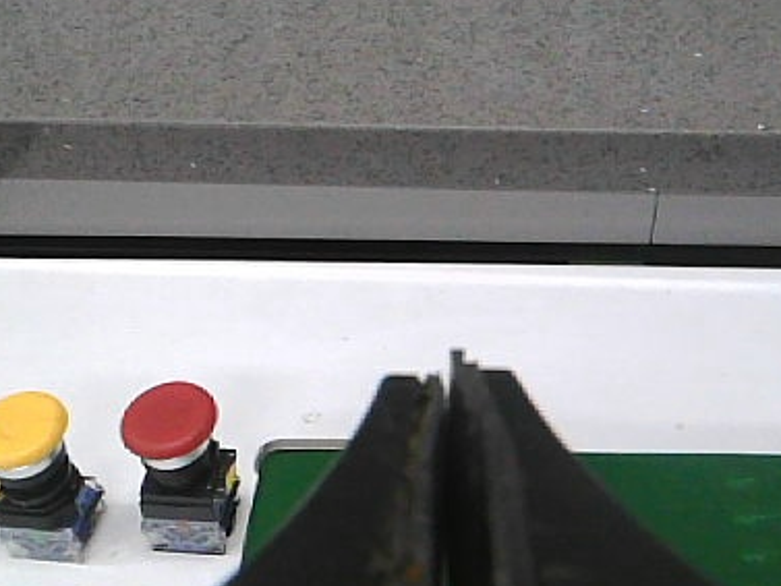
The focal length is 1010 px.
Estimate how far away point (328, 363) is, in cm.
53.7
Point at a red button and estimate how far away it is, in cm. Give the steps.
Location: (172, 421)
Opposite edges: (139, 454), (205, 388)
Apparent span = sqrt((205 - 139)^2 + (454 - 388)^2) = 93 px
Actual span: about 3.7 cm
Distance from the camera = focal length * actual span / apparent span = 1010 * 3.7 / 93 = 40.2 cm
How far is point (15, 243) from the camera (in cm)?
61.4
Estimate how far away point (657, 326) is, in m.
0.55
